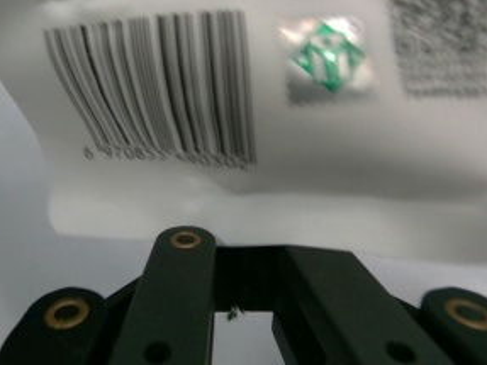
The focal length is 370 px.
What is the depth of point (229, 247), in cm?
8.1
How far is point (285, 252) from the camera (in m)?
0.07
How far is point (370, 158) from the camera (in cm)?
6.4
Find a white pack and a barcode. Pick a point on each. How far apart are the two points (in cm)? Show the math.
White pack: pixel (302, 101), depth ≈ 6.3 cm
Barcode: pixel (153, 72), depth ≈ 7.0 cm
Difference in the image plane ≈ 2.7 cm
Depth difference = 7.0 − 6.3 = 0.7 cm
Straight-line distance = √(difference in the image plane² + depth difference²) = √(2.7² + 0.7²) = 2.8 cm
